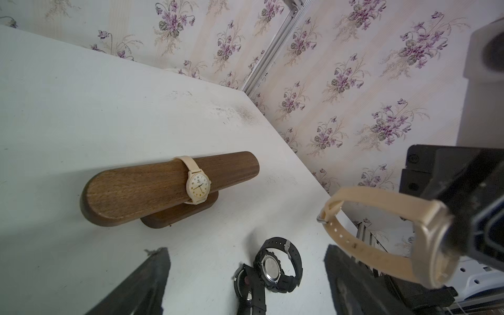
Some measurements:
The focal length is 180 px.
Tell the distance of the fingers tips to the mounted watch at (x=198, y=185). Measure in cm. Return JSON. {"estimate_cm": 13.9}
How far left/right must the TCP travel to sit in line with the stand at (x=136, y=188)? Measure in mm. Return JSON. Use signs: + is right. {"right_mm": -112}
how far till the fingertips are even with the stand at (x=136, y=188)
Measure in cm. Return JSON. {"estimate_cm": 8.1}
